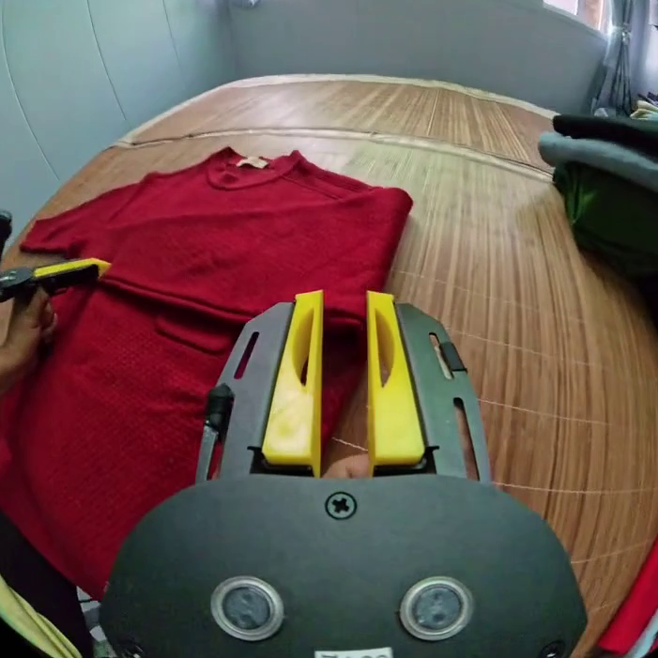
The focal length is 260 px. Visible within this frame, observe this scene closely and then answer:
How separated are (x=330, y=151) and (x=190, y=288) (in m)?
0.355

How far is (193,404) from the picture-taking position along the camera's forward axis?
0.712ft

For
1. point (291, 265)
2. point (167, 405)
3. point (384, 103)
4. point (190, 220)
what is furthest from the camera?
point (384, 103)

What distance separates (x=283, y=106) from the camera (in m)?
0.615

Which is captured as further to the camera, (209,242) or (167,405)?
(209,242)

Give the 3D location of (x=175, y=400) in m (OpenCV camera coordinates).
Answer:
(-0.143, 0.068, 0.220)

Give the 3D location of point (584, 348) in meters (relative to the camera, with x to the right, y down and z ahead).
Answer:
(0.273, 0.028, 0.199)

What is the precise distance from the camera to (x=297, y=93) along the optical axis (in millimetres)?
700

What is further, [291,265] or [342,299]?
[291,265]

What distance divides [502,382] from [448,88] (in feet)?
3.691

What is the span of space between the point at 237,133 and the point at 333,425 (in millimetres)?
690

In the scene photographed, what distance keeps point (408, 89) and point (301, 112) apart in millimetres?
452

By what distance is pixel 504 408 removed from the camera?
193 mm

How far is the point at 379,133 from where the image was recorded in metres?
0.446

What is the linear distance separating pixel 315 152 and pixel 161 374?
442 millimetres

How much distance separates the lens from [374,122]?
483mm

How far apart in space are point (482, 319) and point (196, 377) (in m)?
0.284

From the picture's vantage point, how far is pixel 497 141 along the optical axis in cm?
42.1

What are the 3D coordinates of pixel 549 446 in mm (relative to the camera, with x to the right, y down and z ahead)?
(190, 109, 167)

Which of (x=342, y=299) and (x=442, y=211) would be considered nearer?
(x=342, y=299)

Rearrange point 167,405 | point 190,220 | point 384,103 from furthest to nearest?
point 384,103
point 190,220
point 167,405

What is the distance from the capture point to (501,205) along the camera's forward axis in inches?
12.34

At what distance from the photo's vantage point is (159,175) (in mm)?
440
